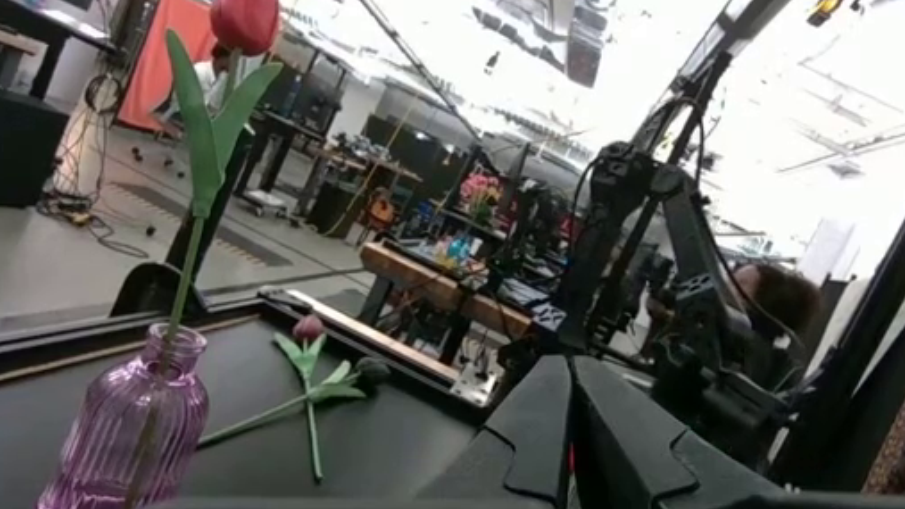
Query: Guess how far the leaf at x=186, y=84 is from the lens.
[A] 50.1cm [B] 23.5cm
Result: B
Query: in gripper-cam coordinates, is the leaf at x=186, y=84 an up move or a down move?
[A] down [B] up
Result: B
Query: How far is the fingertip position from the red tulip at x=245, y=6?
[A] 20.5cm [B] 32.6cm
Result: B
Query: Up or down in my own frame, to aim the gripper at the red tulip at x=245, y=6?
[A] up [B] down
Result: A
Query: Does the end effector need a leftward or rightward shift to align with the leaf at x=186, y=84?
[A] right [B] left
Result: B
